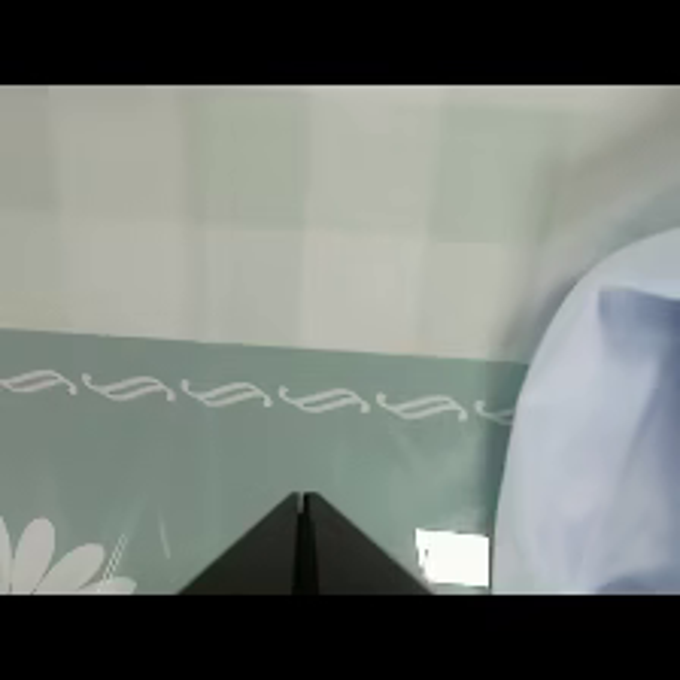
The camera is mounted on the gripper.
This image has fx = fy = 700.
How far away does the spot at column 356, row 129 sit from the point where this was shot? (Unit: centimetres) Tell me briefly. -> 22.9 cm.
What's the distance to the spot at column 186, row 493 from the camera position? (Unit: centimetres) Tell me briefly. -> The spot at column 186, row 493 sits about 28.8 cm away.
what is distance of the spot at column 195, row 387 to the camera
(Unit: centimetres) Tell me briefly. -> It's 26.9 cm away.
